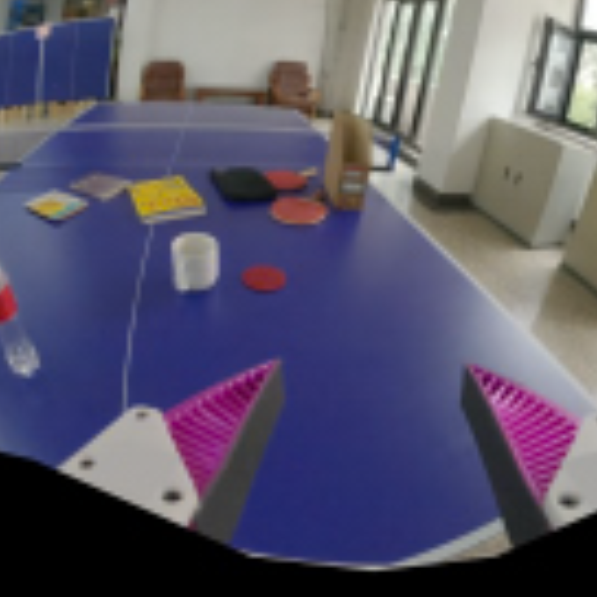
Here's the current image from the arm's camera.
Check whether the camera can see a cardboard file holder.
yes
Say how far the white cup at (195, 261) is from the spot at pixel (296, 169). Report lengths in millimeters. Roughly is fine. Use a full sentence.
Going straight from the white cup at (195, 261) to the spot at pixel (296, 169) covers 859 millimeters.
